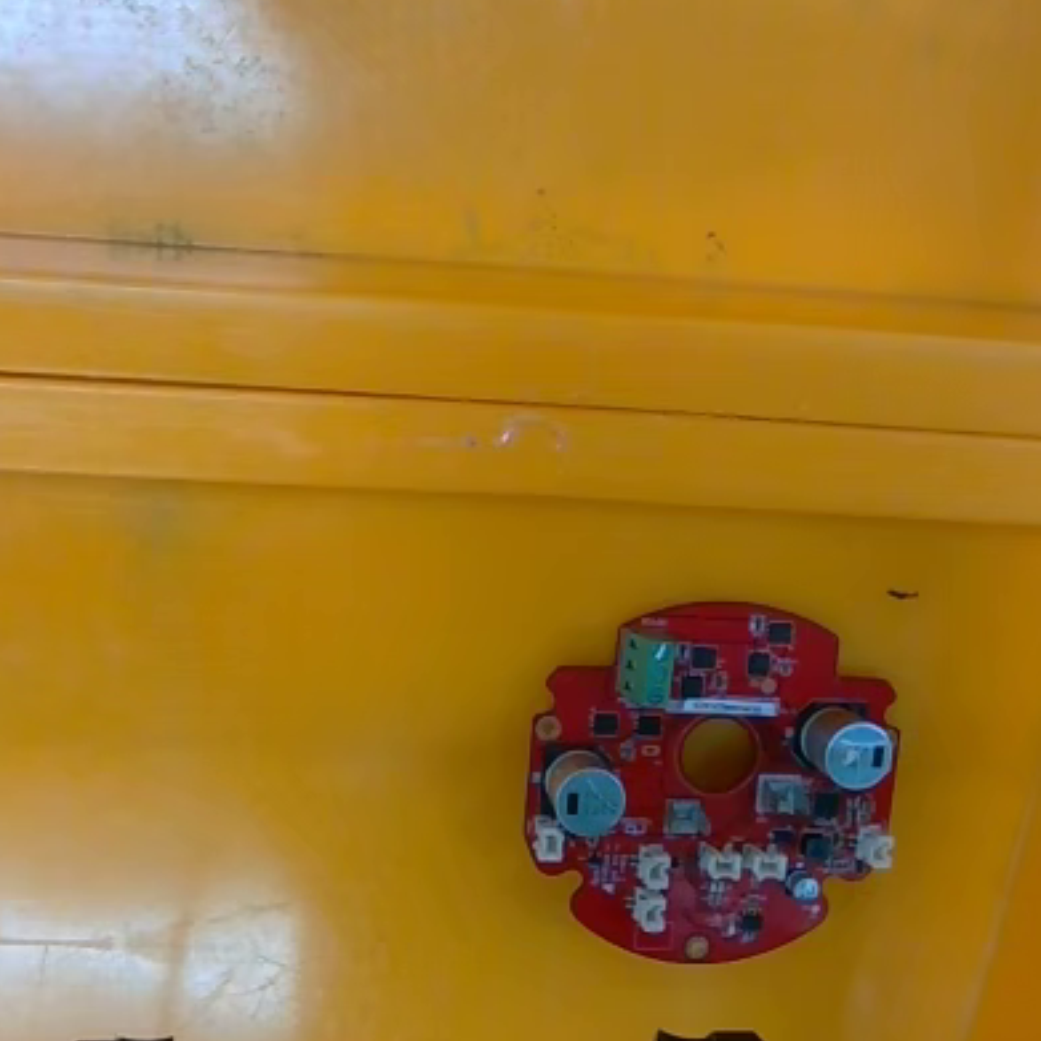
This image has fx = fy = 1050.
### How wide does the hand have to open to take the circuit board? In inches, please. Tell me briefly.
About 3.5 inches.

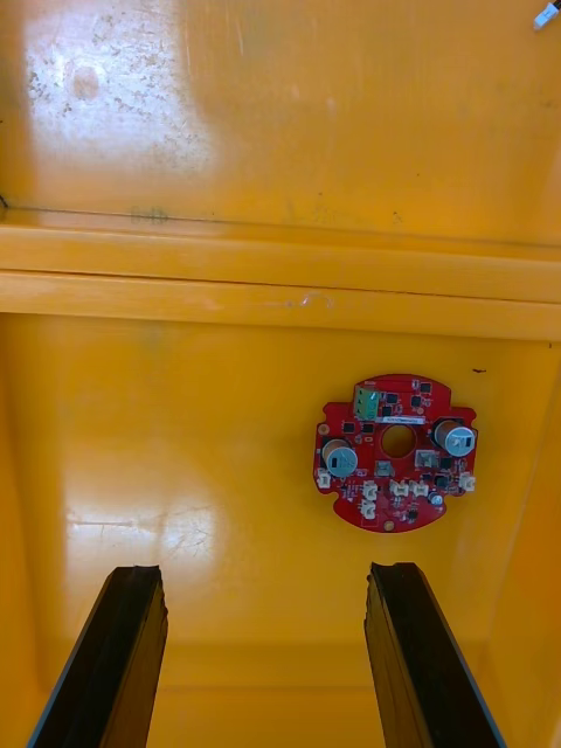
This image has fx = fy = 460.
### How wide does the hand have to open to take the board? In inches, please. Tell me briefly.
About 3.5 inches.

